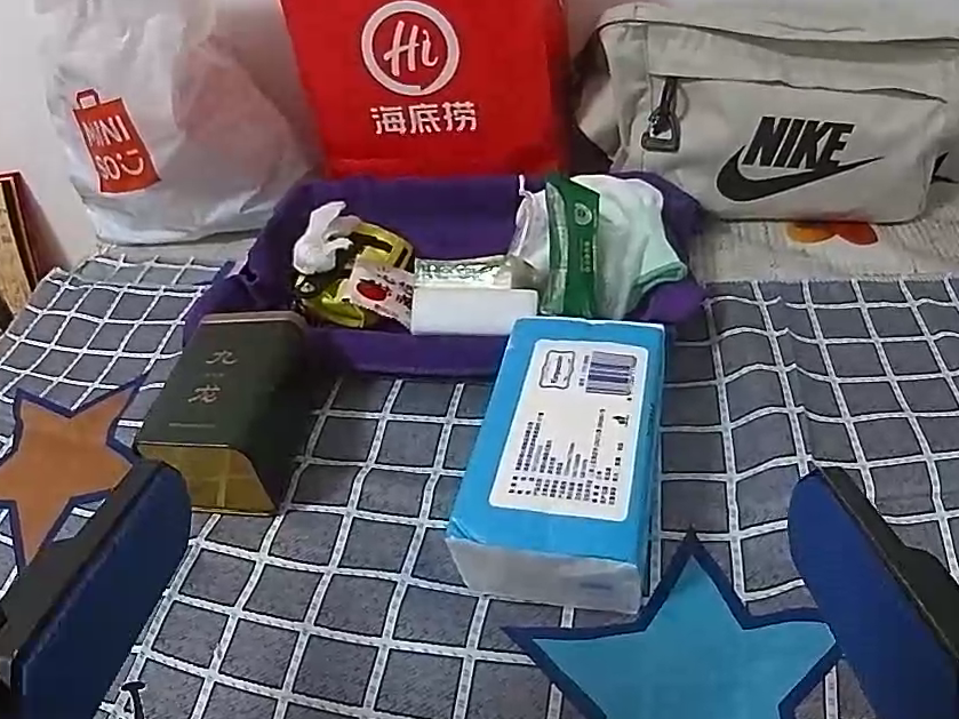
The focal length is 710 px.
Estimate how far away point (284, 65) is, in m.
0.72
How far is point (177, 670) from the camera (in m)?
0.30
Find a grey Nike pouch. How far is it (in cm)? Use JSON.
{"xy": [792, 111], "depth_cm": 52.3}
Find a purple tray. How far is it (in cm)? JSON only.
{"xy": [455, 220], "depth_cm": 61.8}
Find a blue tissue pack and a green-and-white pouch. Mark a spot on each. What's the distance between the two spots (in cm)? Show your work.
Blue tissue pack: pixel (569, 461), depth ≈ 32.5 cm
Green-and-white pouch: pixel (581, 247), depth ≈ 47.9 cm
Gap across the image ≈ 10.8 cm
Depth gap = 47.9 - 32.5 = 15.4 cm
Distance = sqrt(gap across the image^2 + depth gap^2) = sqrt(10.8^2 + 15.4^2) = 18.8 cm
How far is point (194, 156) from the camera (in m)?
0.58
